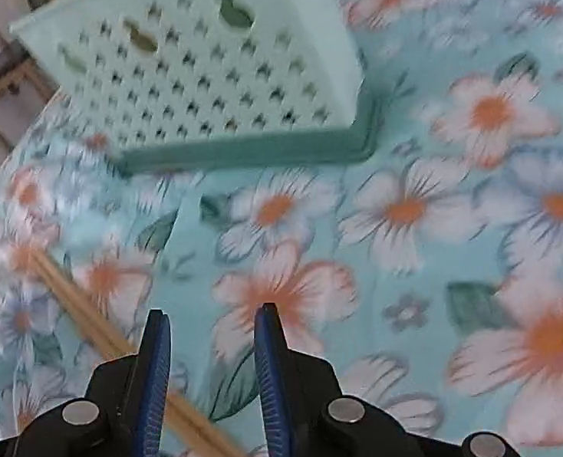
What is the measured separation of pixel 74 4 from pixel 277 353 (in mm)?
212

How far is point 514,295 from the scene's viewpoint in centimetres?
16.5

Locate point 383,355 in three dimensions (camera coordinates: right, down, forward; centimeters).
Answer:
(4.0, 4.8, 17.4)

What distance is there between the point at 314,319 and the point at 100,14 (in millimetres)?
184

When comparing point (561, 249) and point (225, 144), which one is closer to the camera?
point (561, 249)

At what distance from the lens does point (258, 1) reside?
0.188 m

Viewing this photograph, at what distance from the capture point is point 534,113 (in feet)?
0.681

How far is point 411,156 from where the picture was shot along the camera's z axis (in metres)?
0.230

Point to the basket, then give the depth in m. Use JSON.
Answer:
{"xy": [199, 63], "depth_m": 0.231}

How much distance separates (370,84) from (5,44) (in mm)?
1825

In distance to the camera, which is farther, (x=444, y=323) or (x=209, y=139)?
(x=209, y=139)

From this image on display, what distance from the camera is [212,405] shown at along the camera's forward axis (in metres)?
0.186

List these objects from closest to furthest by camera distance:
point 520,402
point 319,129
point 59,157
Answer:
point 520,402 → point 319,129 → point 59,157

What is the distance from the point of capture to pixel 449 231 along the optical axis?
0.634ft

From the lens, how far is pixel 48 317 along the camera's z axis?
25.6cm

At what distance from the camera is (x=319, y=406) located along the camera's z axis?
8.5cm

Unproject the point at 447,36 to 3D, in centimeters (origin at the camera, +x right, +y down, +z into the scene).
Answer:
(11.0, -12.0, 27.2)

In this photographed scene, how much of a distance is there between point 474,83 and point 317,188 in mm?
107
